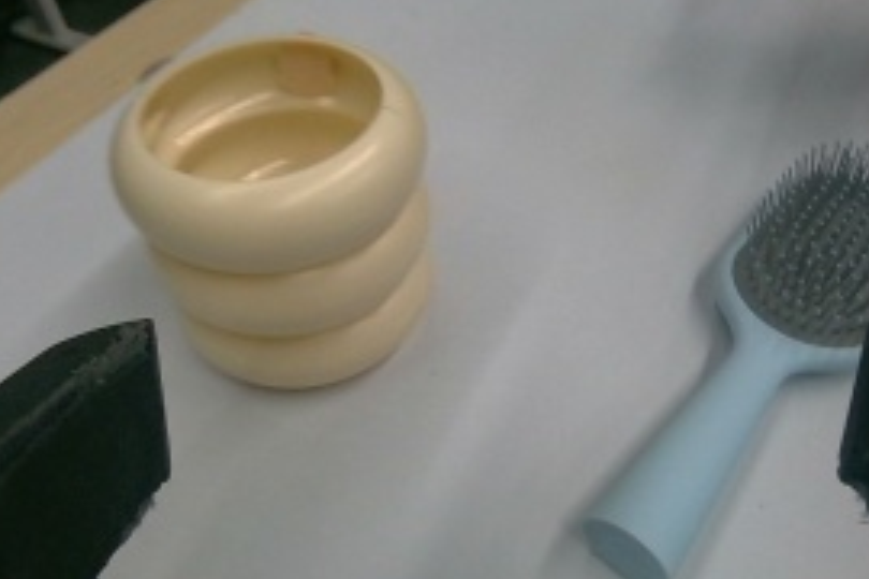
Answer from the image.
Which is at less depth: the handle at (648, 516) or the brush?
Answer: The handle
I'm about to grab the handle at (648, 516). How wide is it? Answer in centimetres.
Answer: Approx. 2.7cm
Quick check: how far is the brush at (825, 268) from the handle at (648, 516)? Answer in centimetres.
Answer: Approx. 12.6cm
